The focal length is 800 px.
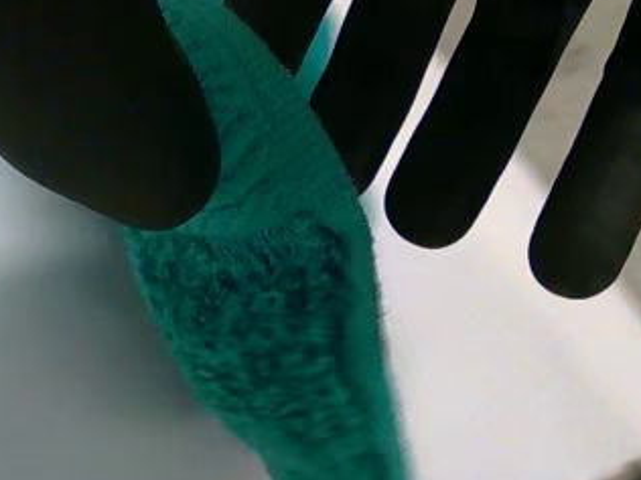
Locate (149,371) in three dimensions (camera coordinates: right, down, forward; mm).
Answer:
(-47, 36, 219)

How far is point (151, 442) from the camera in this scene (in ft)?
0.670

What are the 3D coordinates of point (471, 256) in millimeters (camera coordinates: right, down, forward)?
(80, 9, 423)

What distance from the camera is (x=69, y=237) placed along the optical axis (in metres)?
0.231

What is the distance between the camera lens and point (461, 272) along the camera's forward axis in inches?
15.82

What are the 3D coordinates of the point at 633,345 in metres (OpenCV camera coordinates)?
(0.213, 0.072, 0.539)

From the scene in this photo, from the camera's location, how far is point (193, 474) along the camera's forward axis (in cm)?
20.7

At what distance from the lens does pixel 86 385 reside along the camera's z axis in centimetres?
20.1

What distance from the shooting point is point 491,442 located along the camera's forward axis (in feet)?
1.037

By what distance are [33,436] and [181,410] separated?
1.79 inches

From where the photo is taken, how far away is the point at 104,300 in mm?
224

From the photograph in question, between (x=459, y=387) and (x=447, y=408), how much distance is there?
18mm

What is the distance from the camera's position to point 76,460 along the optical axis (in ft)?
0.611

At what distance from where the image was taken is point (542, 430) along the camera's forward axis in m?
0.352
